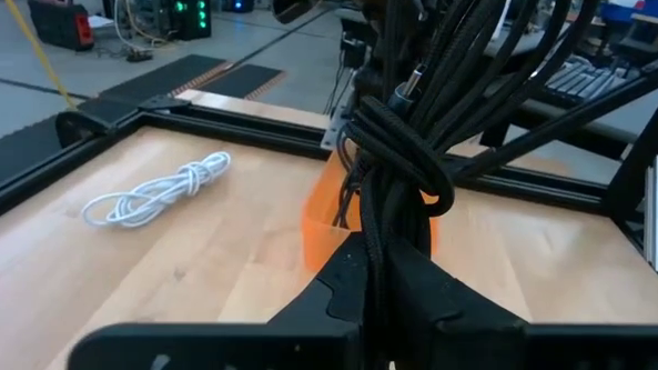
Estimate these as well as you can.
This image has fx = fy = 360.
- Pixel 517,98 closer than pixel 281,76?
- yes
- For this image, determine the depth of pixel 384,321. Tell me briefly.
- It's about 8.6 cm away.
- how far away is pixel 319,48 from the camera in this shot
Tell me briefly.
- Close to 454.3 cm.
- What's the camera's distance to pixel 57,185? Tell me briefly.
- About 41.6 cm.
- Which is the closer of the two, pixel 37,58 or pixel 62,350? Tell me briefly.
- Pixel 62,350 is closest.
